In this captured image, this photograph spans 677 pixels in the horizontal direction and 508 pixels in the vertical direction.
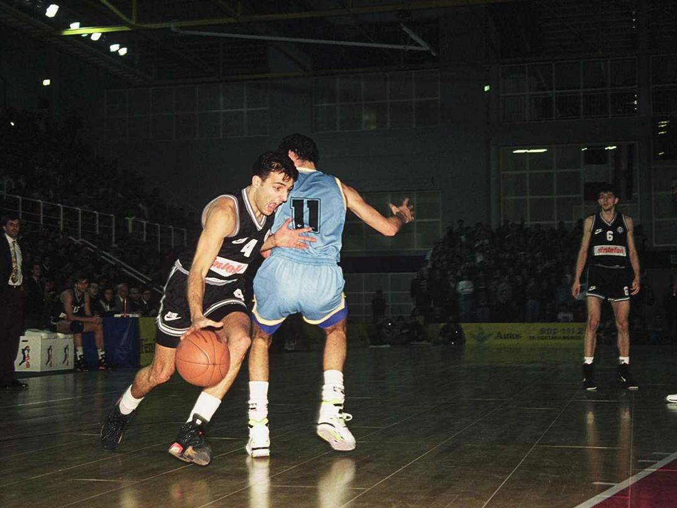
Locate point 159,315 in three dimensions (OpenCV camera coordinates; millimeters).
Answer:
(-1071, 370, 5225)

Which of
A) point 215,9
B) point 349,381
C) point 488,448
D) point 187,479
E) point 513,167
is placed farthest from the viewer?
point 513,167

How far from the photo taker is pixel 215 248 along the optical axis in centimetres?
474

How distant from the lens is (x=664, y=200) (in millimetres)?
29958

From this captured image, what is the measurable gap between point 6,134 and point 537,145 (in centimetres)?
1753

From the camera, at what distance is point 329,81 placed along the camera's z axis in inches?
1287

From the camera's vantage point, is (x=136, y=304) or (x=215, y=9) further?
(x=215, y=9)

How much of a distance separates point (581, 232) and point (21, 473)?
23.9 meters

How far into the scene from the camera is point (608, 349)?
18854mm

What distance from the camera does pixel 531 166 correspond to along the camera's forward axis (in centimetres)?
3109

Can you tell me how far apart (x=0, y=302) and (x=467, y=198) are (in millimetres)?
22743

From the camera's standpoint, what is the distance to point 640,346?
21.0m

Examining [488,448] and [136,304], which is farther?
[136,304]

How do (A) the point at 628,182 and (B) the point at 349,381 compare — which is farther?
(A) the point at 628,182

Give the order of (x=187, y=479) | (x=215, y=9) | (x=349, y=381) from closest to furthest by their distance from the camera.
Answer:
(x=187, y=479) < (x=349, y=381) < (x=215, y=9)

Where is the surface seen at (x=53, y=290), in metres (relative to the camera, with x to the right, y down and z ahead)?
(-5.40, 0.70, 16.57)

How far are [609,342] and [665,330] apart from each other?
3038mm

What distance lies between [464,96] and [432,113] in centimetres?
132

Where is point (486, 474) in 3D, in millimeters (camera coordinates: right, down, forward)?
(758, 1126, 4470)

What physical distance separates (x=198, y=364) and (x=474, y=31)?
92.2ft

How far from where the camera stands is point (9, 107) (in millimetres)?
28075

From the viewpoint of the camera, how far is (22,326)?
34.6 ft

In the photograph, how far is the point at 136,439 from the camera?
5873mm
